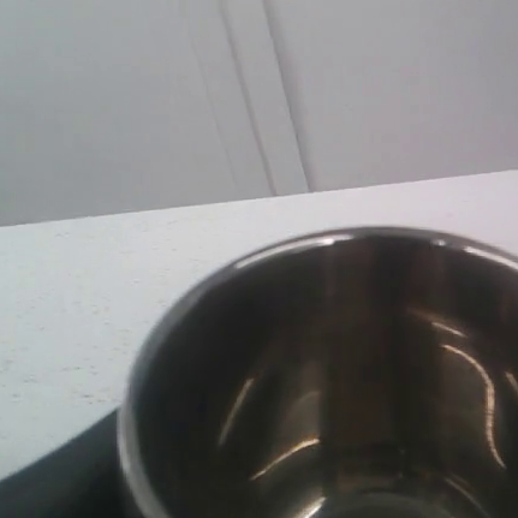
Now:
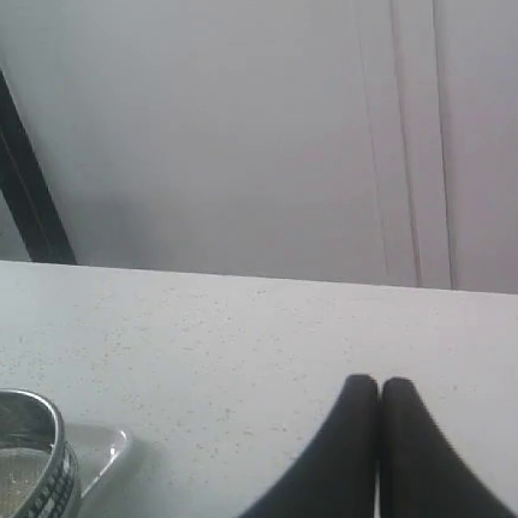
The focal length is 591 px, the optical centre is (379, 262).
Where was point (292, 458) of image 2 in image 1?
[88, 397]
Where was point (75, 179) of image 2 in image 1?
out of view
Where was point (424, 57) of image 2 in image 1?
out of view
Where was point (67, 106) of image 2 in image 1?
out of view
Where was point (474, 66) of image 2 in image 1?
out of view
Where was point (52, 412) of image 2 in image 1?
out of view
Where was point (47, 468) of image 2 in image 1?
out of view
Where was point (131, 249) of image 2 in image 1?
out of view
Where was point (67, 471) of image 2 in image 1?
out of view
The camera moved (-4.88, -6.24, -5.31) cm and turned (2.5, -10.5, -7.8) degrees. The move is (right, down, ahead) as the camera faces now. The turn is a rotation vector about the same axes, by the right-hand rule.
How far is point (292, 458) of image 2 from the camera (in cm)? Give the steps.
Same point in image 1: (88, 397)
Lens distortion: small
Without the rotation = (88, 397) rotated by (-2.5, 10.5, 7.8) degrees = (195, 382)
Shift in x = 195 - 292 = -97 px
Pixels from centre = 195 - 379 = -184 px
Depth = (focal length * move right - pixels from centre * move ahead) / shift = (591 * (-4.88) - (-184) * (-5.31)) / (-97) = (-2884.08 - 977.04) / (-97) = -3861.12 / (-97) = 39.8 cm
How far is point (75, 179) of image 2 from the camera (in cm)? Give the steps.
Same point in image 1: out of view, so can't triangulate
Depth ≈ 113.4 cm
